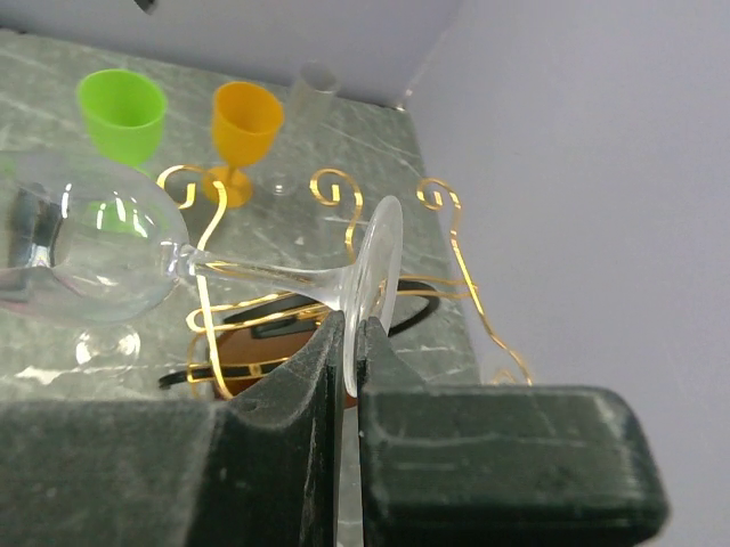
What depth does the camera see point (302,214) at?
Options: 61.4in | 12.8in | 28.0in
28.0in
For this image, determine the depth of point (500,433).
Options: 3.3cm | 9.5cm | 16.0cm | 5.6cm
3.3cm
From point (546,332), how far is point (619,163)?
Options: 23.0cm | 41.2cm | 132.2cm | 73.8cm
23.0cm
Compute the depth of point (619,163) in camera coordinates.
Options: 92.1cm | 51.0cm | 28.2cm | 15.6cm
51.0cm
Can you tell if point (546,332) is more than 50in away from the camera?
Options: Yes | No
No
